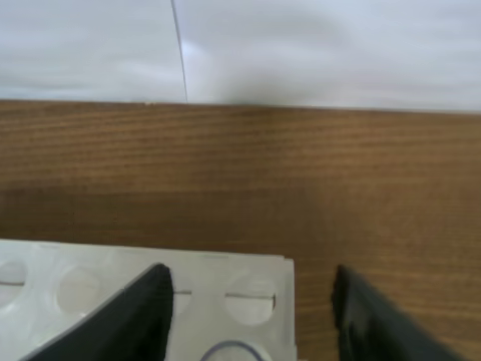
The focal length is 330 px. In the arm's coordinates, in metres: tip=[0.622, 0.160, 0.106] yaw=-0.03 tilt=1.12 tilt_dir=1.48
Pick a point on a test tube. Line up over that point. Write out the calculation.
Test tube: at (227, 347)
Spot straight below the gripper: (251, 295)
Offset right in the image ≈ -0.008 m
Offset up in the image ≈ -0.016 m
Image right, in the arm's axes = (cos(yaw), sin(yaw)) = (cos(-0.03), sin(-0.03)) = (1.000, -0.030)
Image up, in the arm's axes = (-sin(yaw), cos(yaw)) = (0.030, 1.000)
Move = offset right · image right + offset up · image up = -0.008 · (1.000, -0.030) + (-0.016) · (0.030, 1.000) = (-0.008, -0.016) m
Goal = tip + move = (0.622, 0.160) + (-0.008, -0.016) = (0.614, 0.144) m
Distance to move = √((-0.008)² + (-0.016)²) = 0.018 m
Lined up before the move (within 0.02 m)? 0.018 < 0.02, so yes
